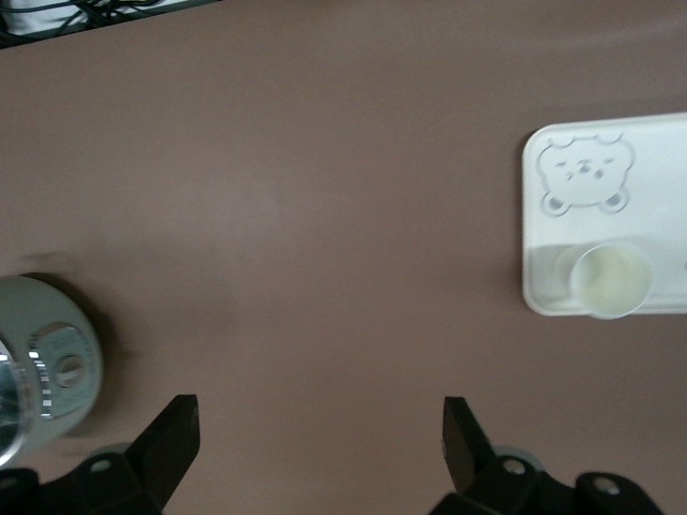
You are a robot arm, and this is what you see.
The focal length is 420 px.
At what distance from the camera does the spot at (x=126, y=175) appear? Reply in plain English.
Estimated at 0.575 m.
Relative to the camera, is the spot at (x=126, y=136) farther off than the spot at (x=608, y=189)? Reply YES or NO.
YES
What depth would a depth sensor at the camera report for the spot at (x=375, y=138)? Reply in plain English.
Maybe 0.512 m.
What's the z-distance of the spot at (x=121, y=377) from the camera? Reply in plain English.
0.624 m, roughly.
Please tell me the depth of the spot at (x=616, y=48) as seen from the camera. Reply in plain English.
Maybe 0.455 m.
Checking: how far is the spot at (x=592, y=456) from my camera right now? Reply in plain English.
The spot at (x=592, y=456) sits about 0.524 m away.
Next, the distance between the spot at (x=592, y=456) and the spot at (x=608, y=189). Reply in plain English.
~0.335 m
